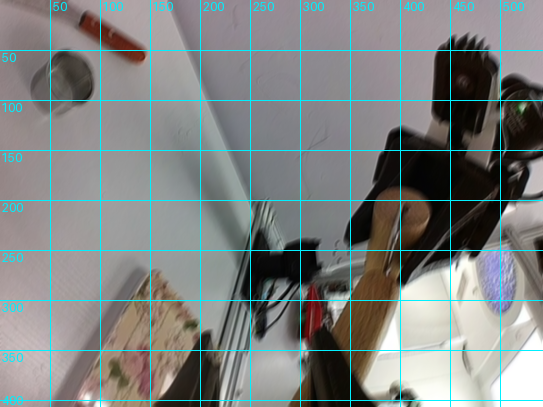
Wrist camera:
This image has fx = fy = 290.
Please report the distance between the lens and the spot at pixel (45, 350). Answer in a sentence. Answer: I'd say 6.7 inches.
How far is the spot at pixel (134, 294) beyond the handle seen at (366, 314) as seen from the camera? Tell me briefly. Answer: Looks like 6.4 inches.
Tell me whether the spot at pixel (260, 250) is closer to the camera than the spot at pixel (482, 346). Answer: Yes
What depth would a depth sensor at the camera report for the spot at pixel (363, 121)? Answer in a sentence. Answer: It's roughly 23.6 inches from the lens.
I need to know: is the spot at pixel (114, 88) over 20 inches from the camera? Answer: No
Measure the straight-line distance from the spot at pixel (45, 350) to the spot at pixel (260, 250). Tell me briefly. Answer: Around 20.6 inches.
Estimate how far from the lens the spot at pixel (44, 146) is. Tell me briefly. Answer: Depth: 8.4 inches.
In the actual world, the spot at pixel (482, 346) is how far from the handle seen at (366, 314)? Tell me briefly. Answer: Around 186.0 inches, point to point.
